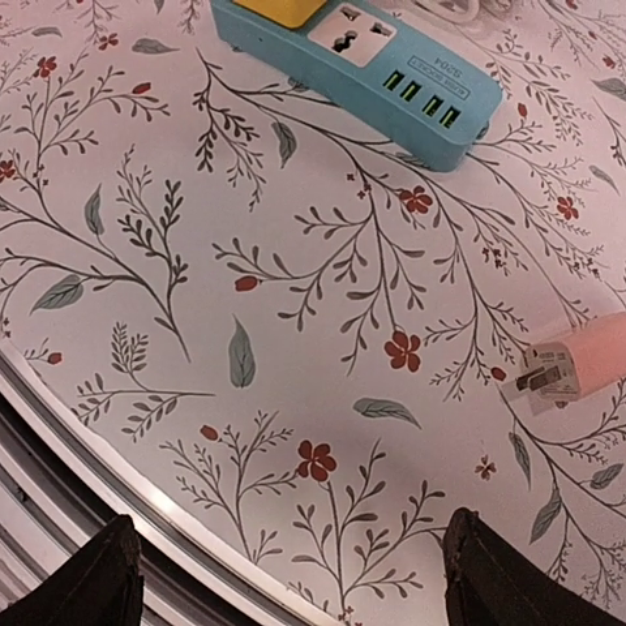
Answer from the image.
- To shift a digital zoom from framing the teal plastic power strip to framing the pink charger plug, which horizontal direction must the view pan in the image, left or right?
= right
- Would it be wrong to say the pink charger plug is in the right half of the picture?
= no
- Would the teal plastic power strip survive a crop that discards everything to the right of the gripper?
= no
- If you pan a magnifier upward starting at the photo's bottom edge, which of the pink charger plug or the teal plastic power strip does it pass over first?
= the pink charger plug
